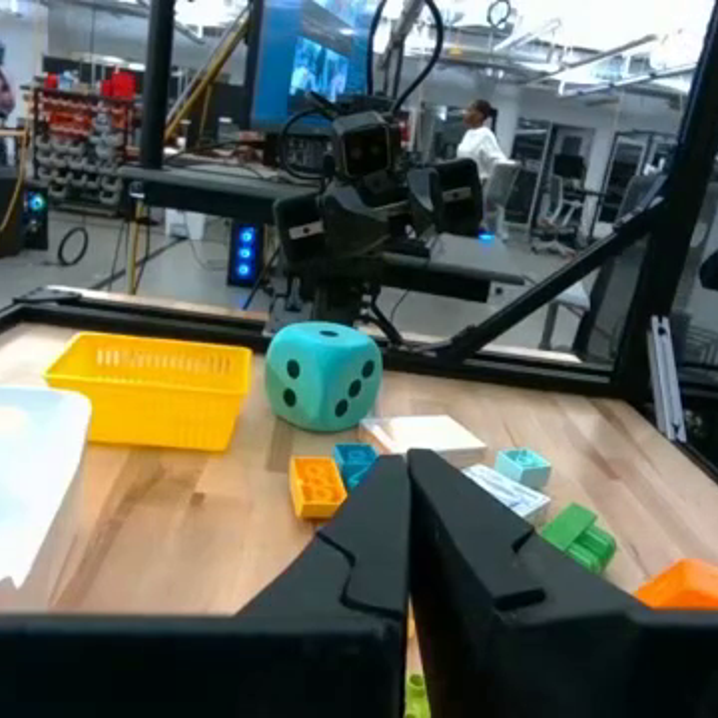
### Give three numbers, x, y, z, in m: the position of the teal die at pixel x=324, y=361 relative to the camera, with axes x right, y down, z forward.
(-0.014, -0.004, 0.550)

